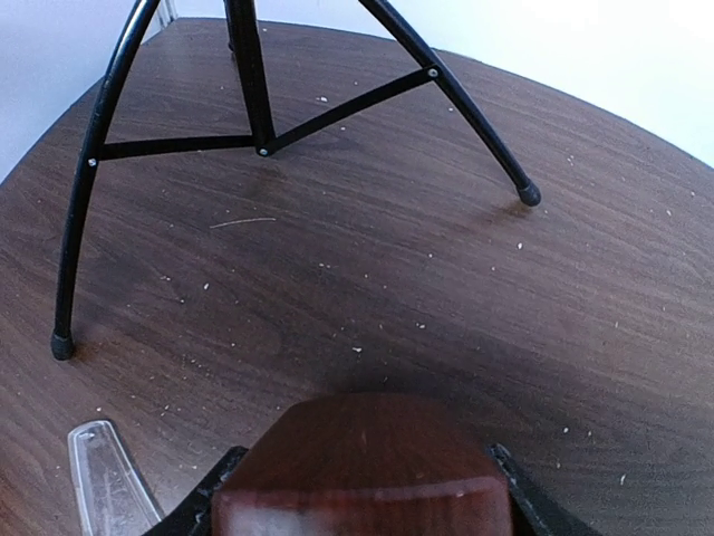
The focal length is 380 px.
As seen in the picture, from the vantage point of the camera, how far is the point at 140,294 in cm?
26.1

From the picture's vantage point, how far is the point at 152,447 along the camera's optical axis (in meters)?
0.207

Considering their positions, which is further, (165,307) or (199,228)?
(199,228)

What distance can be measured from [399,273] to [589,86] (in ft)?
1.286

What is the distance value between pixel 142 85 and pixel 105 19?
0.686ft

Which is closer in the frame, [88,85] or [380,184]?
[380,184]

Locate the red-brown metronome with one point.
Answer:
(363, 463)

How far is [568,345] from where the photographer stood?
0.254 metres

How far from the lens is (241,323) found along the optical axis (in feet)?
0.836

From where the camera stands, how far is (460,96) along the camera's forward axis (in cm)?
23.6

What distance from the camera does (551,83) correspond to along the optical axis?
1.408 feet

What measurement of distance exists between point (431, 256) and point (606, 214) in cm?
19.6

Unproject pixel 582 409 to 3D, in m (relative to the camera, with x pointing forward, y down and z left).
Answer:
(0.229, 0.104, -0.160)

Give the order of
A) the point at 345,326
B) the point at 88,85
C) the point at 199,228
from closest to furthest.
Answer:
1. the point at 345,326
2. the point at 199,228
3. the point at 88,85

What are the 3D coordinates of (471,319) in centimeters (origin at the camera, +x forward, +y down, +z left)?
(26.3, 3.9, -7.8)

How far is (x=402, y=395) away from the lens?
0.231 metres

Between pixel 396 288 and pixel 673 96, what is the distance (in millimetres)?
469

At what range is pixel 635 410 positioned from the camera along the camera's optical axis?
0.227m
